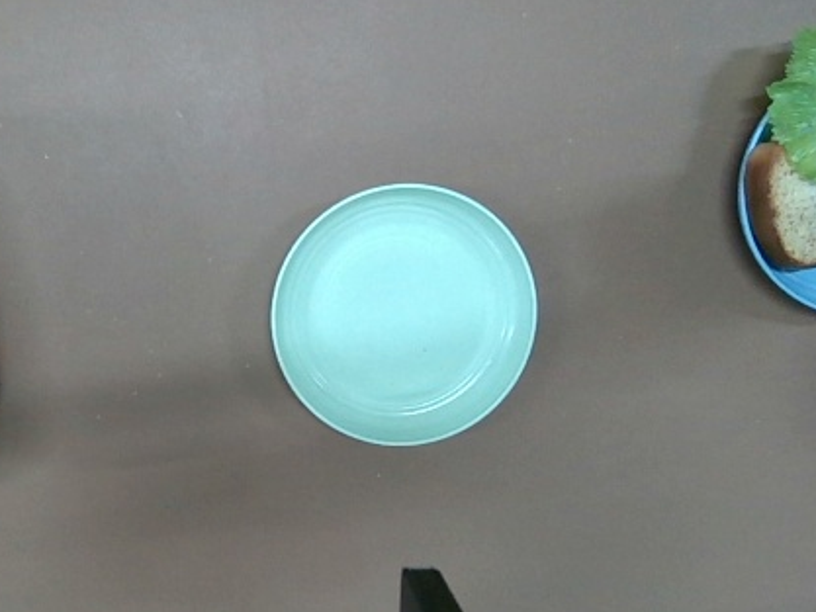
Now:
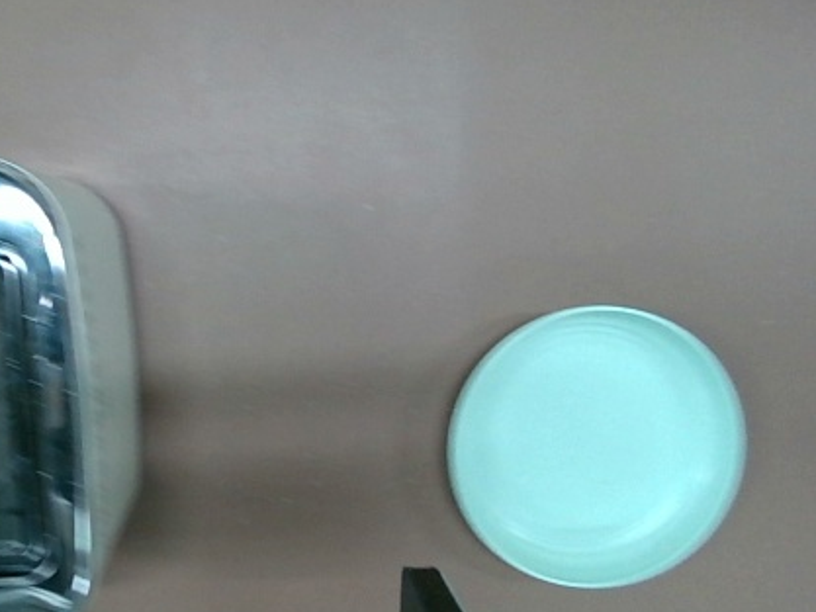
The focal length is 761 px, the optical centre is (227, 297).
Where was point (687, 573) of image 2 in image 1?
[508, 425]
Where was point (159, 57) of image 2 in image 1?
out of view
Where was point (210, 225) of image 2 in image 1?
[35, 145]
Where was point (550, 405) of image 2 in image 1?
[365, 282]
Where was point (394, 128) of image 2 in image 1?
[194, 36]
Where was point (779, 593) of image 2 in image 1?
[591, 435]
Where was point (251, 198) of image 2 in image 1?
[69, 116]
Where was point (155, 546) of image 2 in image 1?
[21, 447]
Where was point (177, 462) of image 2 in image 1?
[31, 368]
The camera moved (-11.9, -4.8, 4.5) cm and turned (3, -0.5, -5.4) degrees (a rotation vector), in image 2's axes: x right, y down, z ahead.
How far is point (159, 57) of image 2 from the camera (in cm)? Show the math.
Same point in image 1: out of view, so can't triangulate
Depth by eye ≈ 53.0 cm
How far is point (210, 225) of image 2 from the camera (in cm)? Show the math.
Same point in image 1: (35, 145)
Lens distortion: small
Without the rotation = (35, 145) rotated by (-3, 0.5, 5.4) degrees = (57, 169)
Disparity in x = 57 − 210 = -153 px
Pixels from centre = 57 − 227 = -170 px
Depth = (focal length × move right − pixels from centre × move ahead) / disparity = (761 × (-11.9) − (-170) × 4.5) / (-153) = (-9055.9 − (-765)) / (-153) = -8290.9 / (-153) = 54.2 cm
